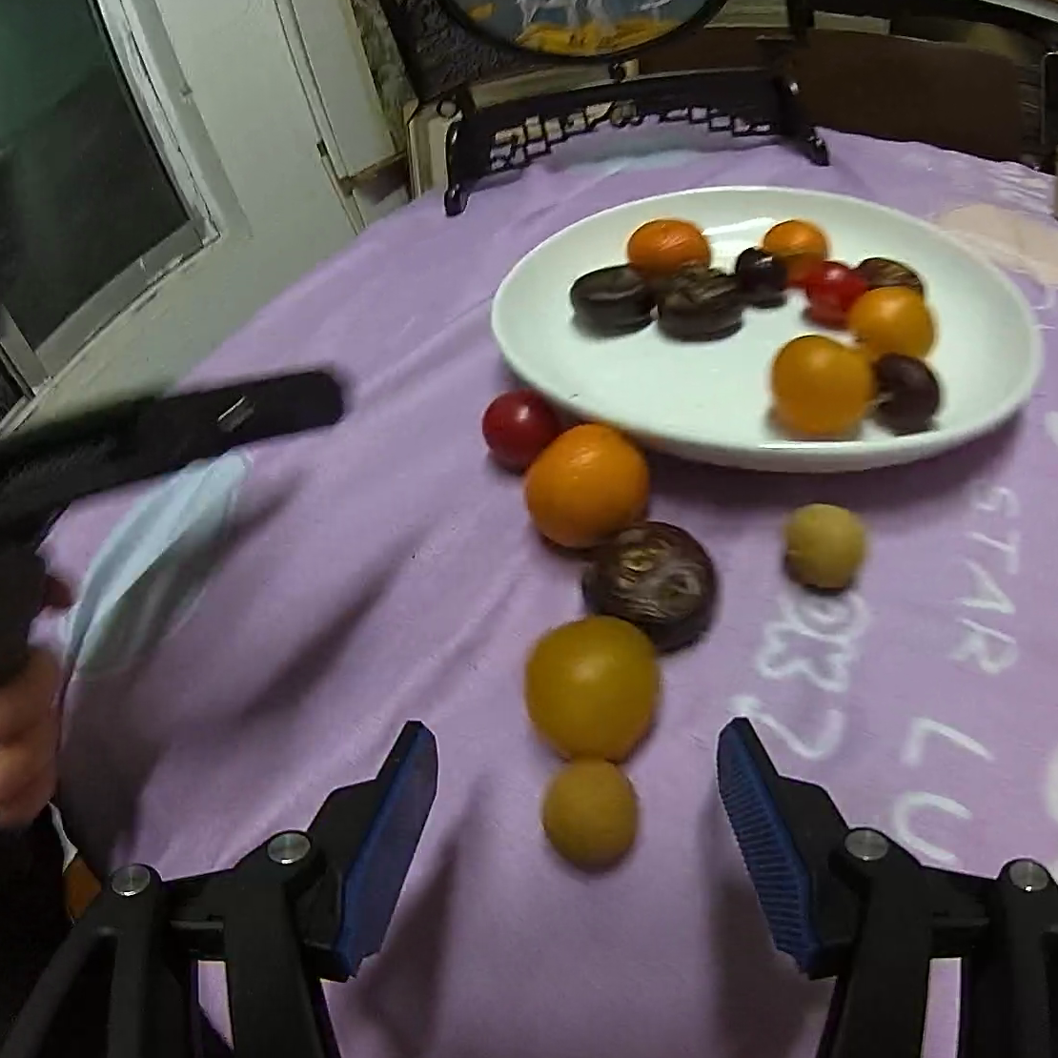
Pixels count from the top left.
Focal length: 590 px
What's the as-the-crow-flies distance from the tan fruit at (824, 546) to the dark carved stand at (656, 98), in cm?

Around 56.5 centimeters, point to point.

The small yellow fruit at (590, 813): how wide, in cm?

It measures about 2.3 centimeters.

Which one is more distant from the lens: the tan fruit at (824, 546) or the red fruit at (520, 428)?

I'd go with the red fruit.

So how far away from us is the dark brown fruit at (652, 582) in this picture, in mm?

160 millimeters, roughly.

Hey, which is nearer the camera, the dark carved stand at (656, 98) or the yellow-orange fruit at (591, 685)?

Pretty sure it's the yellow-orange fruit.

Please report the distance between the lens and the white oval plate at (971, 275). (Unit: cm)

The white oval plate at (971, 275) sits about 22.2 centimeters away.

